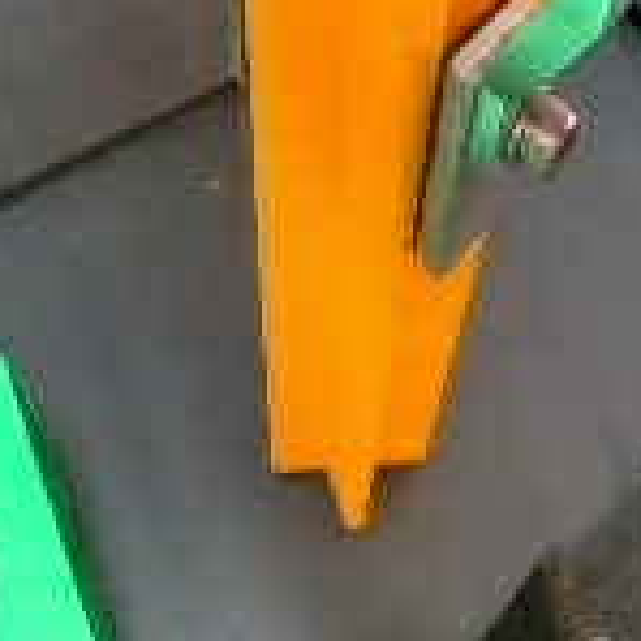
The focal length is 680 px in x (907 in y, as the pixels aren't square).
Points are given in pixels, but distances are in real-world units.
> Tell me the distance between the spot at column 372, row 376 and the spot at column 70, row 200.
16.8 cm
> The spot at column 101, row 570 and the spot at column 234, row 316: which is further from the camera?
the spot at column 234, row 316
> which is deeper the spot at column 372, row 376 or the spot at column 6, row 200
the spot at column 6, row 200
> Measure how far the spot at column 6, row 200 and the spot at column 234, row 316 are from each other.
10.8 cm
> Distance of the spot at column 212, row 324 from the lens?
26.5 cm
